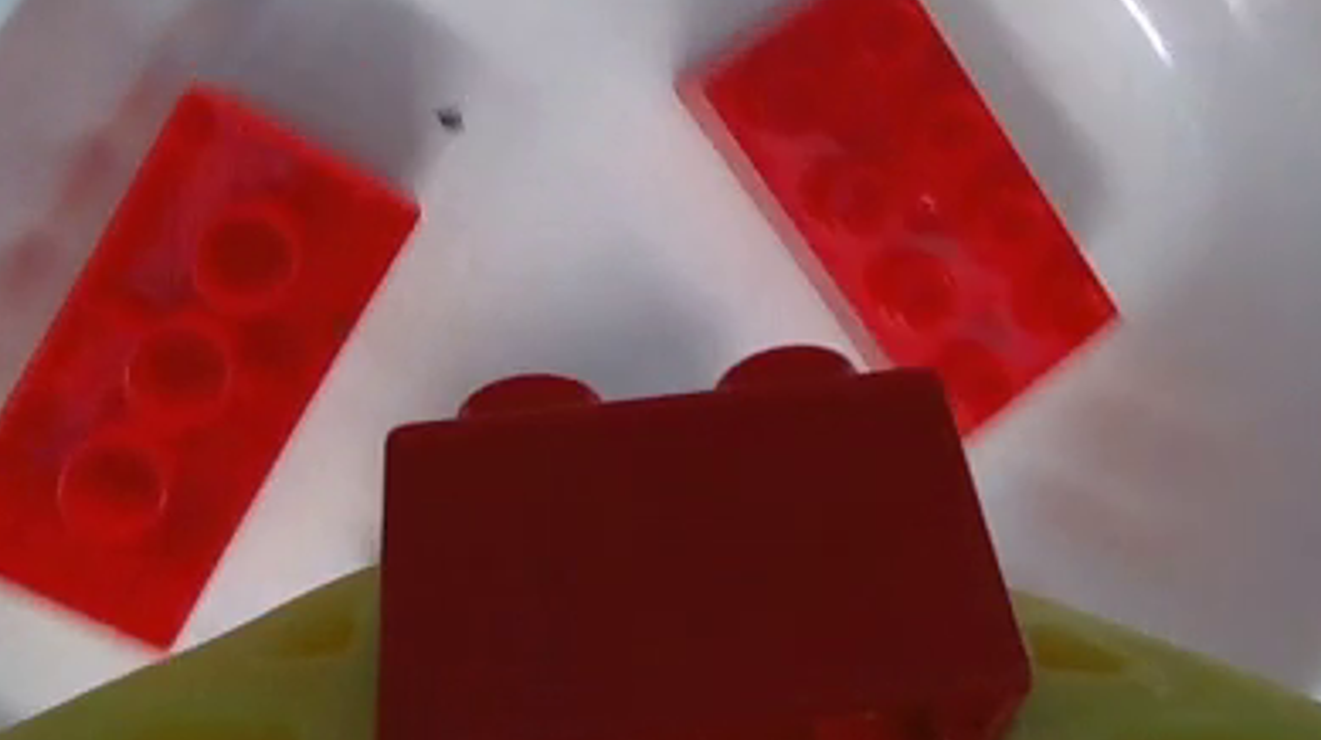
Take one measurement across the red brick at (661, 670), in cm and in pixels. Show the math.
Real span: about 3.1 cm
Edge pixels: (378, 670), (1030, 670)
Apparent span = 1030 - 378 = 652 px
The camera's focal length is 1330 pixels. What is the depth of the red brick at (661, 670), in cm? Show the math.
Depth = focal length * real span / apparent span = 1330 * 3.1 / 652 = 6.3 cm
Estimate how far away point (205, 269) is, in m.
0.16
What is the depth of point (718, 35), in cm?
19.1
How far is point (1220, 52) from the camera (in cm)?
19.3
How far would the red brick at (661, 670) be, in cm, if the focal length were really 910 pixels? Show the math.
Depth = focal length * real span / apparent span = 910 * 3.1 / 652 = 4.3 cm
